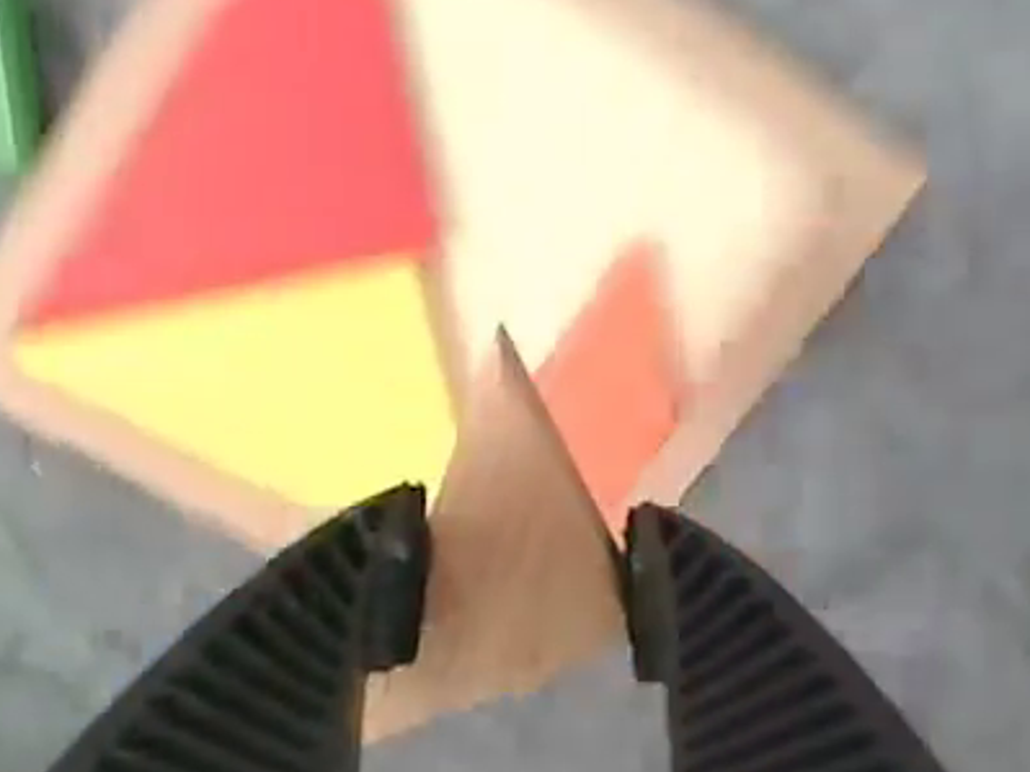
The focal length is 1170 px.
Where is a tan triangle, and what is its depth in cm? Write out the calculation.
Position in the image: (507, 422)
Edges: (433, 537), (618, 596)
Span in pixels = √((618 − 433)² + (596 − 537)²) = 194 px
Real span ≈ 2.1 cm
Distance from the camera = focal length × real span ÷ span in pixels = 1170 × 2.1 ÷ 194 = 12.7 cm
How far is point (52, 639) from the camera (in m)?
0.217
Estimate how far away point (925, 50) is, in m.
0.199
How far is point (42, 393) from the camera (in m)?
0.194
